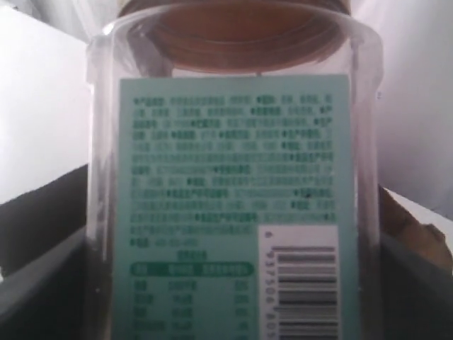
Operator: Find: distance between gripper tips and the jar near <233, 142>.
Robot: 2.4 in.
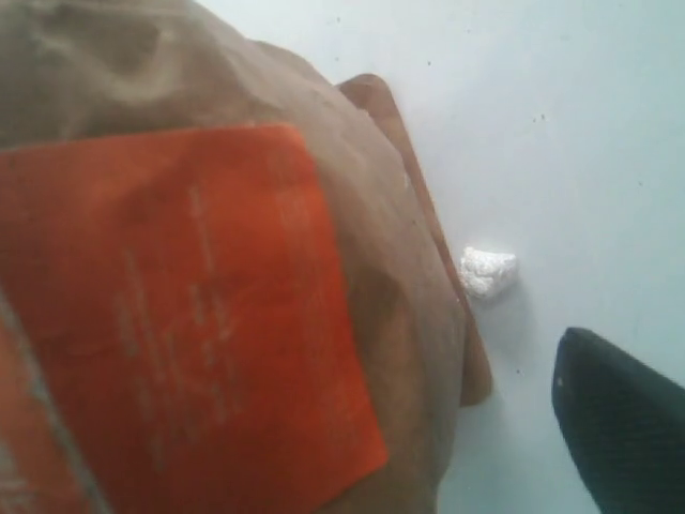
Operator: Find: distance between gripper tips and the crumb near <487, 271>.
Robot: 3.1 in.
